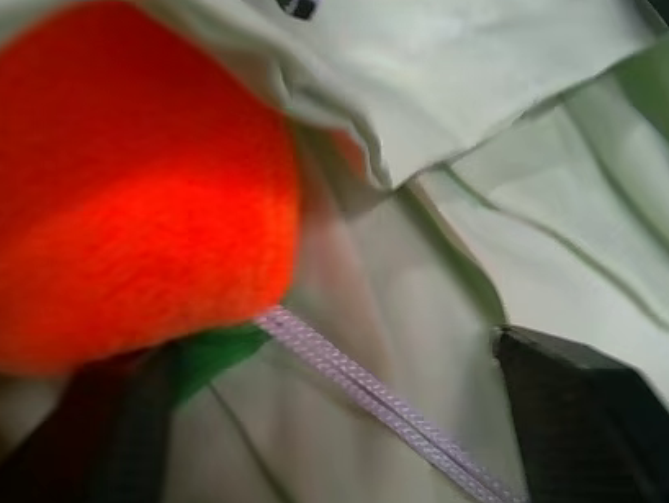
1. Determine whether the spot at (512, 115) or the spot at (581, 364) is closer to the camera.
spot at (581, 364)
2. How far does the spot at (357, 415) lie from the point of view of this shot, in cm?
10.0
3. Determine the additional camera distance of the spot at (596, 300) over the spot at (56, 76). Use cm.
4.7
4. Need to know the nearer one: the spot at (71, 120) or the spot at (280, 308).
spot at (71, 120)
